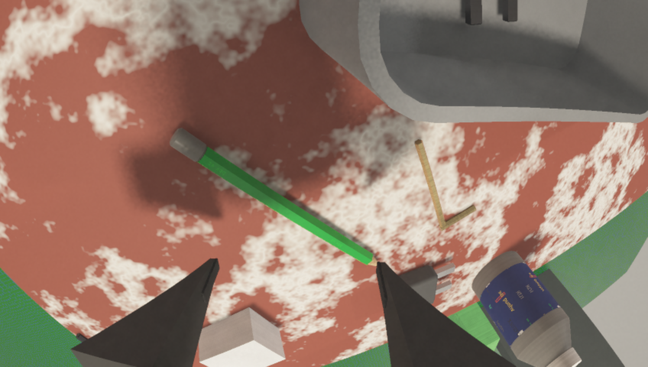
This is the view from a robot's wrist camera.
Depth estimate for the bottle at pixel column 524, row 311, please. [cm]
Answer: ~20.8cm.
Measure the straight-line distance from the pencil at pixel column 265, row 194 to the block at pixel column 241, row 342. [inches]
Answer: ~4.1in.
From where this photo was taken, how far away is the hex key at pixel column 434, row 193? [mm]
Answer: ~182mm.
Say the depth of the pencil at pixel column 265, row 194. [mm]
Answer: ~148mm.
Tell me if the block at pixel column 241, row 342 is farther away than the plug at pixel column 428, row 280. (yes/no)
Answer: No.
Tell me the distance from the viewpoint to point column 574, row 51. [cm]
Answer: ~15.2cm.
